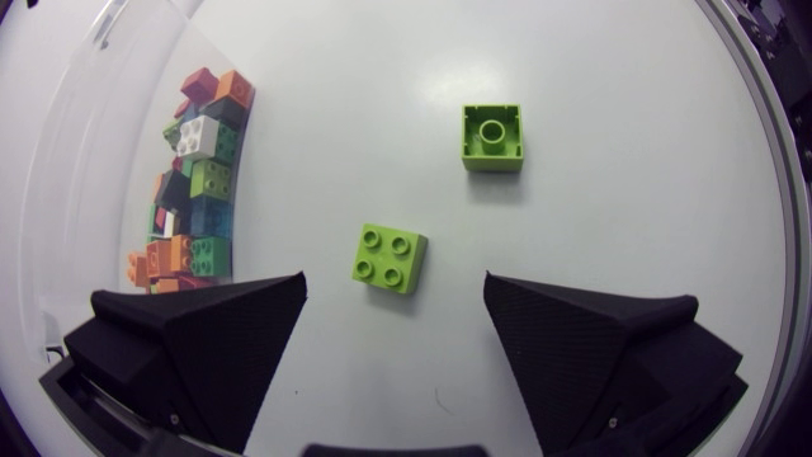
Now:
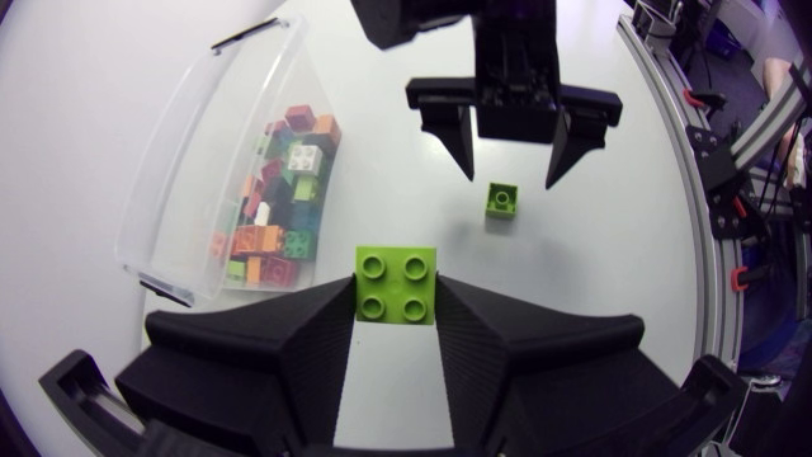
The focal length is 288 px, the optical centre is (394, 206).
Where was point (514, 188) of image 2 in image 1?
[513, 110]
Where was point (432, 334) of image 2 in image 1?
[395, 385]
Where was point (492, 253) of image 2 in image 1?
[488, 238]
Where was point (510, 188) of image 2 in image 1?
[505, 111]
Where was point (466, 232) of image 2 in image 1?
[436, 206]
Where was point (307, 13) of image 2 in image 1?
out of view
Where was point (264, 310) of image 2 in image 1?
on the gripper
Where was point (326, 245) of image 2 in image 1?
[243, 251]
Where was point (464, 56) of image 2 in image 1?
out of view
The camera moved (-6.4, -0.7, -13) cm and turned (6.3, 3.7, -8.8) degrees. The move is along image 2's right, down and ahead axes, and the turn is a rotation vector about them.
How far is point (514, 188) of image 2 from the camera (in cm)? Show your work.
Same point in image 1: (513, 110)
Lens distortion: too large to triangulate
Depth: about 27.9 cm
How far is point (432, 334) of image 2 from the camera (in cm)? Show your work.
Same point in image 1: (395, 385)
Lens distortion: too large to triangulate
Depth: about 26.6 cm
